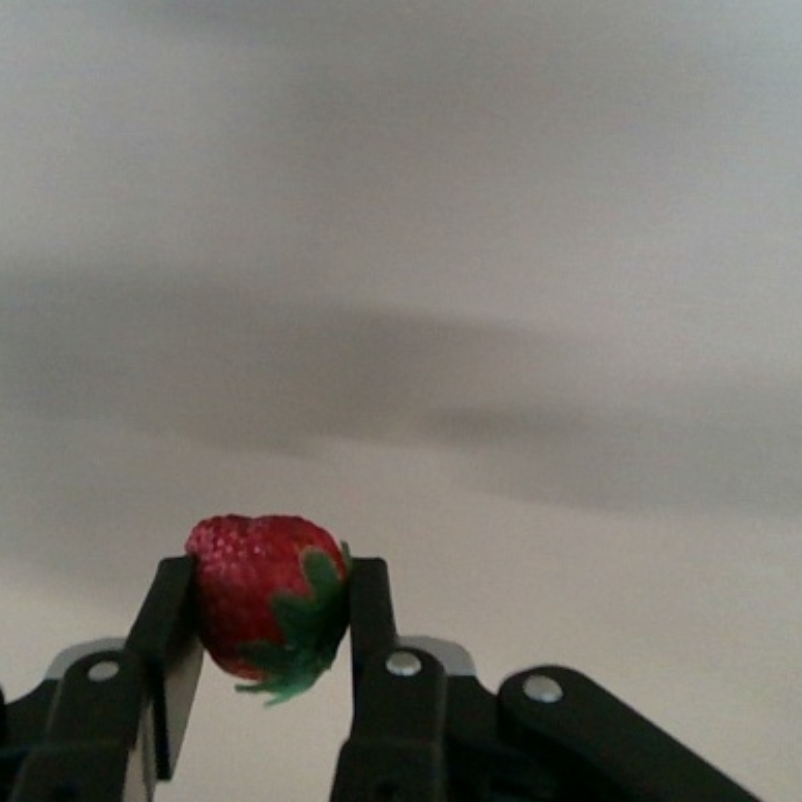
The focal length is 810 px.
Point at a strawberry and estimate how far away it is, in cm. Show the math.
Pixel: (272, 573)
Edges: (263, 690), (268, 516)
Size in the image = √((268 - 263)² + (690 - 516)²) = 174 px
Actual size ≈ 3.3 cm
Depth = focal length × actual size / size in the image = 810 × 3.3 / 174 = 15.4 cm
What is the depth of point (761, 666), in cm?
22.3
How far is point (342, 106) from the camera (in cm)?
18.1
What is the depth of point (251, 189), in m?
0.197
